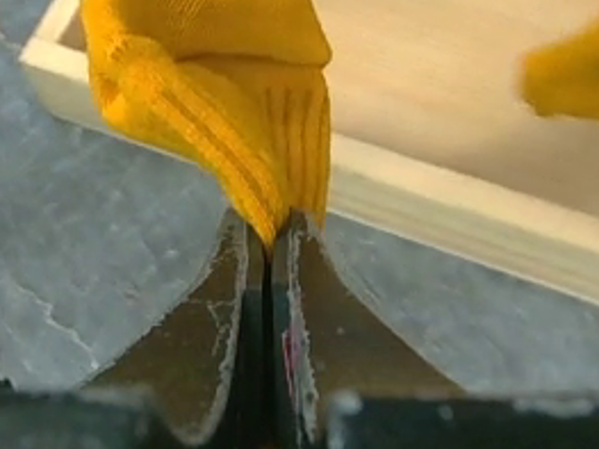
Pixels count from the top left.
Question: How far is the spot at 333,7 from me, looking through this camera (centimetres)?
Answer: about 47.1 centimetres

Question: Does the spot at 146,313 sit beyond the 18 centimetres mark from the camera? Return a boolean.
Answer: true

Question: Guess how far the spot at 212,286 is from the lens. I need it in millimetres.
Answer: about 110 millimetres

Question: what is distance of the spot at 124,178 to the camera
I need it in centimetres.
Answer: about 44.2 centimetres

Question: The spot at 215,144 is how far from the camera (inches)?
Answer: about 5.7 inches

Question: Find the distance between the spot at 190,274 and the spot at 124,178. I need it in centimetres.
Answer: about 6.2 centimetres

